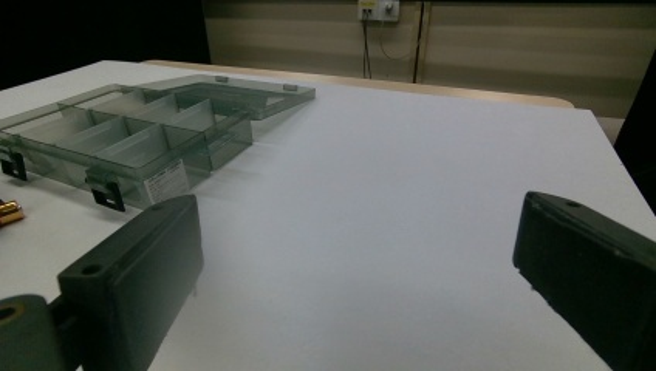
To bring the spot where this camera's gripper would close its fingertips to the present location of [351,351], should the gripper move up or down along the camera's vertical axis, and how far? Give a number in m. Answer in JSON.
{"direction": "down", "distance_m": 0.072}

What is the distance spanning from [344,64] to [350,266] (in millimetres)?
1510

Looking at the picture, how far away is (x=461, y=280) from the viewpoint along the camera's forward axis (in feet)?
0.625

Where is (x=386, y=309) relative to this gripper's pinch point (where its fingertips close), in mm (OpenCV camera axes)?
(22, 59, 64)

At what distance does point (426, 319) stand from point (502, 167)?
0.173m

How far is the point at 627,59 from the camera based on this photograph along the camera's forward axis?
1.264 m

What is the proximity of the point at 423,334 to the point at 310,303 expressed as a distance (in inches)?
2.34

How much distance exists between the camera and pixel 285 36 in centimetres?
159.1

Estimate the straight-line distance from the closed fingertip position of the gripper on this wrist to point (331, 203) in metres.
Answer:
0.141

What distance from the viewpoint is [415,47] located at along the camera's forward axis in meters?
1.450

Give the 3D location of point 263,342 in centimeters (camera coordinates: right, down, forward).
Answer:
(-3.1, 7.7, 16.4)

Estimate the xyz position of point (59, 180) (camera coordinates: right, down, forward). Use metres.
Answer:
(-0.225, -0.004, 0.281)

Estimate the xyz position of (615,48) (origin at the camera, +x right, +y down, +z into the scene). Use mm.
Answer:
(1084, -515, 1259)

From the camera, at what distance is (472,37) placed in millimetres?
1380

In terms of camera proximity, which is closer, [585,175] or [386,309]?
[386,309]

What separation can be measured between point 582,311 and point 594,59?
165.1 cm

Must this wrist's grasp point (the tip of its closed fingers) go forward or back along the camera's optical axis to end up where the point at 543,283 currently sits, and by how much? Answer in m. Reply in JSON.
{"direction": "back", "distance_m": 0.033}

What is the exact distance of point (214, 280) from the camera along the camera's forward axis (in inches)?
7.71

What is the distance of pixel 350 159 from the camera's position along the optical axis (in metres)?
0.305

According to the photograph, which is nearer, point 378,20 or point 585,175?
point 585,175

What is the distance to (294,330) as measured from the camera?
16.9 centimetres

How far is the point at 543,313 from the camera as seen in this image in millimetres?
172

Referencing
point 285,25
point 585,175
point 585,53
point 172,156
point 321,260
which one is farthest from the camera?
point 285,25

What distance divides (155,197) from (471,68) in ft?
4.925

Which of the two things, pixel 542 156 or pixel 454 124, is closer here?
pixel 542 156

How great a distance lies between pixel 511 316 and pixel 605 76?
1.591m

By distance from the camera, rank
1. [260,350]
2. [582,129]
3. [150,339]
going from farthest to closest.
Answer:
1. [582,129]
2. [260,350]
3. [150,339]
